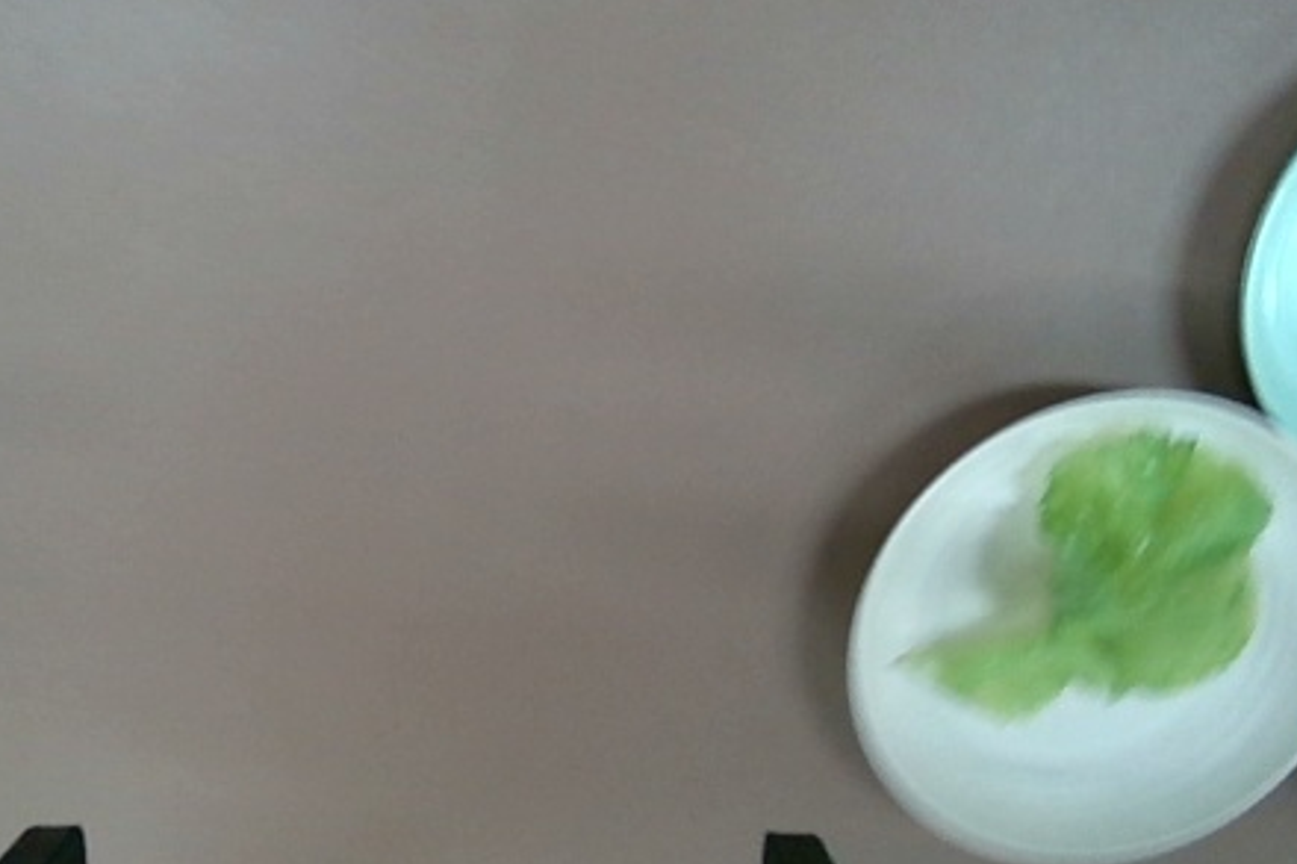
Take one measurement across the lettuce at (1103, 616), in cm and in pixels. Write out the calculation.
True size ≈ 14.1 cm
Opposite edges: (1032, 712), (1222, 460)
Apparent size = √((1222 - 1032)² + (712 - 460)²) = 316 px
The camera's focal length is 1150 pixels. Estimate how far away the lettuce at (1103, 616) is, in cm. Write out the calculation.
Depth = focal length × true size / apparent size = 1150 × 14.1 / 316 = 51.3 cm
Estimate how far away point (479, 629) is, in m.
0.540
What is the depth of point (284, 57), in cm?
46.9
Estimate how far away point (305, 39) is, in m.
0.467
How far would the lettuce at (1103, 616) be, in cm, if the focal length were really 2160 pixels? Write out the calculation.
Depth = focal length × true size / apparent size = 2160 × 14.1 / 316 = 96.4 cm
